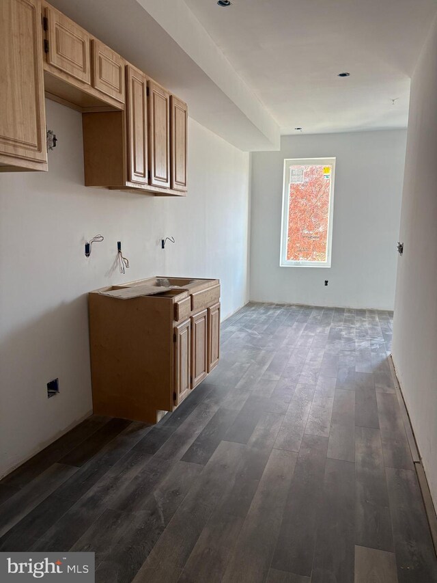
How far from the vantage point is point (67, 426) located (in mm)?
2891

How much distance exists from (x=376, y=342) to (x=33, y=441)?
161 inches

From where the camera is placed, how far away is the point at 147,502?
215 cm

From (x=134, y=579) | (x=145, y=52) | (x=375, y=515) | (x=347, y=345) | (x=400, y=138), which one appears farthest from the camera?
(x=400, y=138)

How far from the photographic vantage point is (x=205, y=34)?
320 cm

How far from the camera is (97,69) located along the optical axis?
2.41m

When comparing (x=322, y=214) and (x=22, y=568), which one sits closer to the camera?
(x=22, y=568)

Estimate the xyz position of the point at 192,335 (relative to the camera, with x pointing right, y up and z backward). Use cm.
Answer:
(-20, -34, -327)

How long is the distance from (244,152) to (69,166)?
463 centimetres

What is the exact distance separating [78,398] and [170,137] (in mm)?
2112

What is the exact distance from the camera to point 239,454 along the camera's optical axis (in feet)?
8.63

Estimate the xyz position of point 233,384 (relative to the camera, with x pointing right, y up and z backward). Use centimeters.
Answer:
(14, -84, -379)

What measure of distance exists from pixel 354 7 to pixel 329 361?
313cm

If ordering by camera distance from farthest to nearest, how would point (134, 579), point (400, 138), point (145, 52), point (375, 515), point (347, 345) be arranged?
point (400, 138) → point (347, 345) → point (145, 52) → point (375, 515) → point (134, 579)

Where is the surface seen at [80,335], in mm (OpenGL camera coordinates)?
(-978, -315, -2994)

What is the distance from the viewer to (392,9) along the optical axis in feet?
9.55

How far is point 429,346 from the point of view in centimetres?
257

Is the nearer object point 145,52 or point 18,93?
point 18,93

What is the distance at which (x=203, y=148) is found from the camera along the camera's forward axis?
5082 millimetres

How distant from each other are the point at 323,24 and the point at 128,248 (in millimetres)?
2258

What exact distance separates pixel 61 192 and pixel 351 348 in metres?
3.67

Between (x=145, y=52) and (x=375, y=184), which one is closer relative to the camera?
(x=145, y=52)

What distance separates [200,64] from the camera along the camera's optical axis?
3098 millimetres
